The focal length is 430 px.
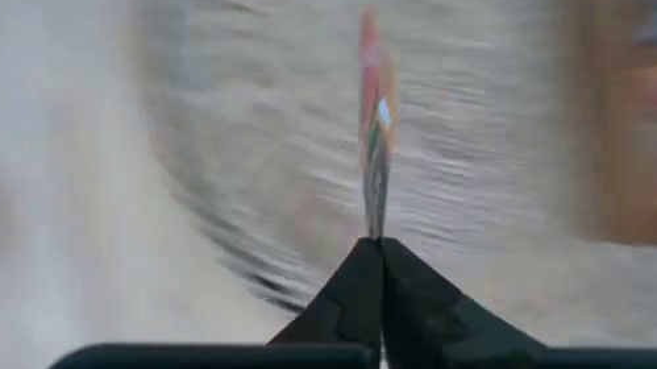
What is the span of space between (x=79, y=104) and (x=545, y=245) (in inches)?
10.57

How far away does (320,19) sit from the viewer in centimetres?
23.9

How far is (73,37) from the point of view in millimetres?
254

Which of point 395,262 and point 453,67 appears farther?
point 453,67

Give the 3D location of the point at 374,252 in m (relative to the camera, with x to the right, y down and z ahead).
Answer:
(0.011, 0.015, 0.096)

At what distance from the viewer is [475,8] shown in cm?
23.2

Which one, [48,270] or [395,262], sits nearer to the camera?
[395,262]

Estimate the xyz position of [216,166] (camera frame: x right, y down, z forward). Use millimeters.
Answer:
(-61, -9, 234)

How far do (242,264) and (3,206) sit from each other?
0.146 metres

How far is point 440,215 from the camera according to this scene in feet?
0.726

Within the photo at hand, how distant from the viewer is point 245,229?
226 mm

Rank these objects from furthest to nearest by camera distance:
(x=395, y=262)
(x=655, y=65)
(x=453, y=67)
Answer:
(x=453, y=67) > (x=655, y=65) > (x=395, y=262)

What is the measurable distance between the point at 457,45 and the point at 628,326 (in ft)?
0.551

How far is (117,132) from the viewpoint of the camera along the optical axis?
245mm

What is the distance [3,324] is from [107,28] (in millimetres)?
178

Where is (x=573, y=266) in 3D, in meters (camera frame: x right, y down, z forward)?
(0.125, 0.042, 0.212)

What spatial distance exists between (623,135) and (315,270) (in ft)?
0.551

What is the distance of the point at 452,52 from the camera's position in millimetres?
230

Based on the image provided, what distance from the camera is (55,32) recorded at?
0.255m

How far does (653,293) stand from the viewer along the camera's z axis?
0.681 feet

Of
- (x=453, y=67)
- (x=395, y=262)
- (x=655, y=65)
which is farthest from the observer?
(x=453, y=67)

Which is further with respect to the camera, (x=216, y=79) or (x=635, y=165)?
(x=216, y=79)

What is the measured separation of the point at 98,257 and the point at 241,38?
14.5 cm
